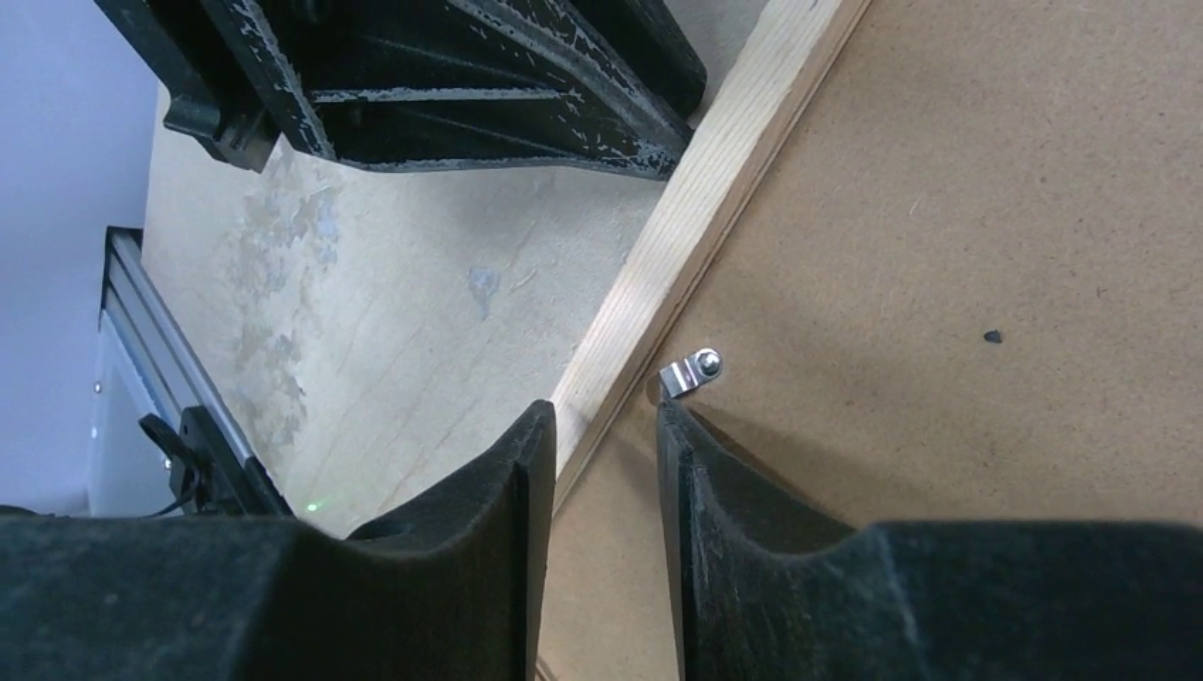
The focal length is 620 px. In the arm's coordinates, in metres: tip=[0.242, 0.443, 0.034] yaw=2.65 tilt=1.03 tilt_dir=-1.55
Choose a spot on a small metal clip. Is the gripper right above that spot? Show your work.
Small metal clip: pixel (691, 372)
Spot straight below the gripper: (641, 407)
Error right in the picture ≈ 0.014 m
Error up in the picture ≈ 0.010 m
Picture right, in the arm's axes = (cos(yaw), sin(yaw)) = (cos(2.65), sin(2.65)) = (-0.882, 0.472)
Picture up, in the arm's axes = (-sin(yaw), cos(yaw)) = (-0.472, -0.882)
Move = error right × picture right + error up × picture up = 0.014 × (-0.882, 0.472) + 0.010 × (-0.472, -0.882) = (-0.017, -0.002) m
New position = tip + move = (0.242, 0.443) + (-0.017, -0.002) = (0.225, 0.441) m
Length of the move = √((-0.017)² + (-0.002)²) = 0.017 m
Lined up (within 0.02 m)? 0.017 < 0.02, so yes
